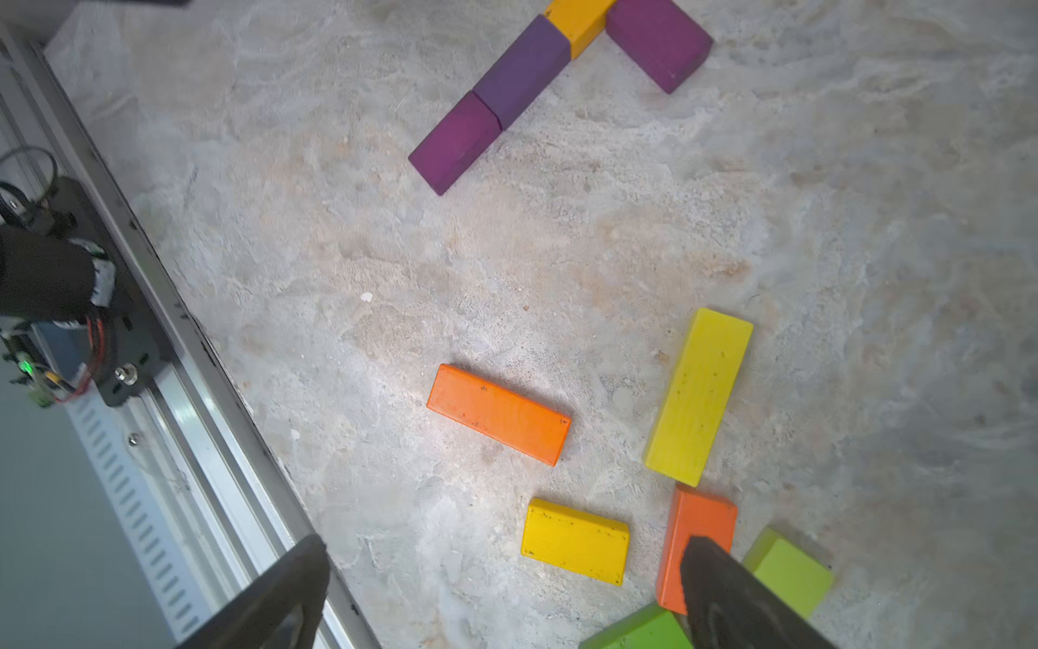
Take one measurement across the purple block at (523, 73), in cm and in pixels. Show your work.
Physical span ≈ 3.3 cm
Endpoints: (503, 54), (541, 89)
Apparent span = √((541 - 503)² + (89 - 54)²) = 52 px
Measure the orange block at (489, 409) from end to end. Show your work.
Physical span ≈ 9.0 cm
Endpoints: (433, 384), (564, 443)
Apparent span = √((564 - 433)² + (443 - 384)²) = 144 px
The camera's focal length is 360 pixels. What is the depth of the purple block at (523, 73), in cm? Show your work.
Distance from the camera = focal length · physical span / apparent span = 360 · 3.3 / 52 = 22.8 cm
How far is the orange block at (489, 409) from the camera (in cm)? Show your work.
Distance from the camera = focal length · physical span / apparent span = 360 · 9.0 / 144 = 22.5 cm
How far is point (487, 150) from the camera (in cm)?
25.8
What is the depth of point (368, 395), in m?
0.266
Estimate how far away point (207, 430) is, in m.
0.291
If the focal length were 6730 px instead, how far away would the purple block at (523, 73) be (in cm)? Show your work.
Distance from the camera = focal length · physical span / apparent span = 6730 · 3.3 / 52 = 427.1 cm
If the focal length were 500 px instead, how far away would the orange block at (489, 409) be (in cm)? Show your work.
Distance from the camera = focal length · physical span / apparent span = 500 · 9.0 / 144 = 31.2 cm
